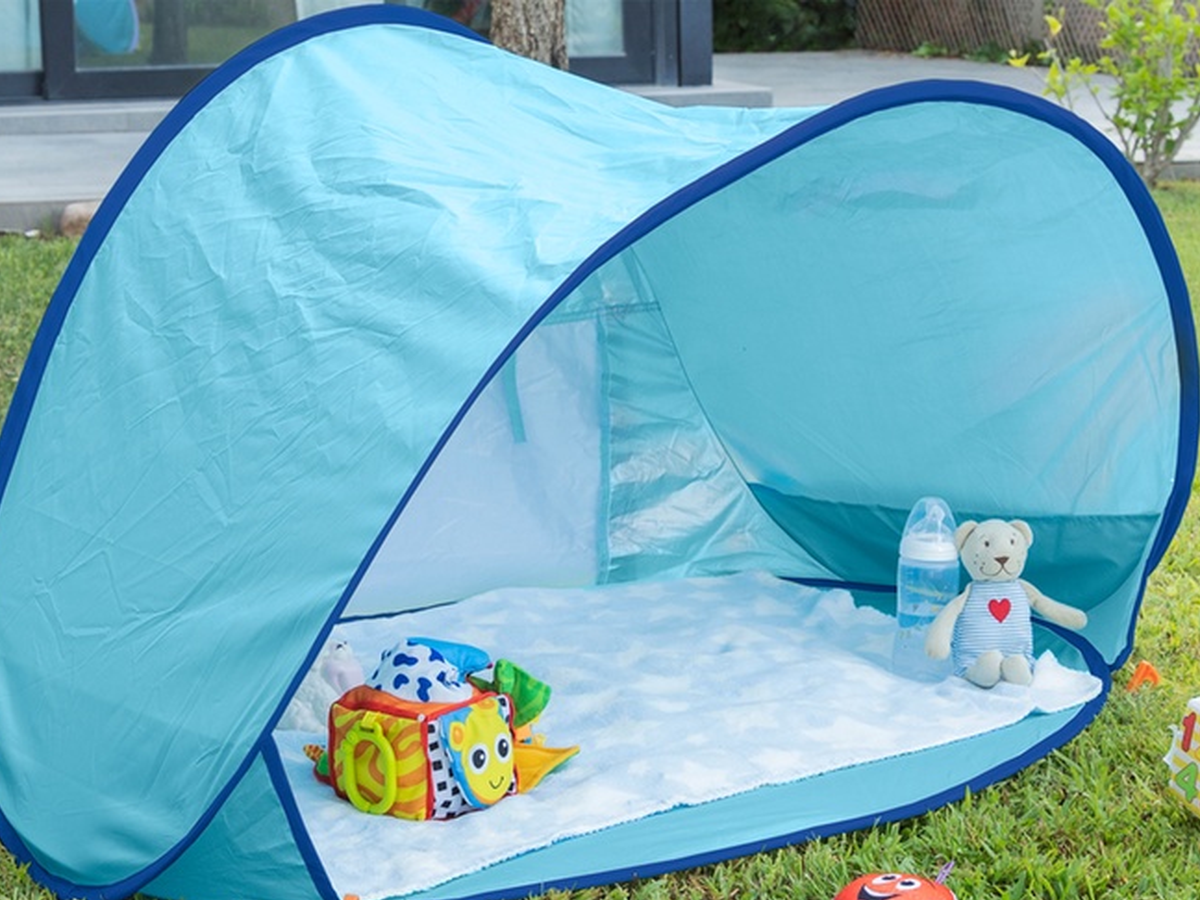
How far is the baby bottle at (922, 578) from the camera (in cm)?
301.2
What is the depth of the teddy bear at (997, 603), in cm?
283.2
